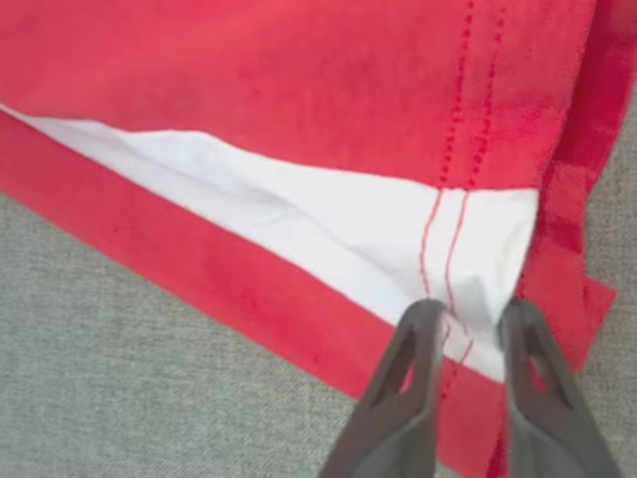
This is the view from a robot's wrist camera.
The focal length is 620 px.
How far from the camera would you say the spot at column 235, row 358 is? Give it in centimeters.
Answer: It's roughly 14.8 cm from the lens.
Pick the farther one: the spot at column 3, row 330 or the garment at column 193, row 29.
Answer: Farther: the spot at column 3, row 330
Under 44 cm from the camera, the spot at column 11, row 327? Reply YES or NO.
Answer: YES
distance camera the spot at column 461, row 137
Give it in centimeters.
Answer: About 9.5 cm.
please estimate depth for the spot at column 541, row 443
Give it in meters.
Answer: Its depth is about 0.066 m.
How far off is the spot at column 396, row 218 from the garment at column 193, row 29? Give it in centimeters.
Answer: Straight line: 5.8 cm.
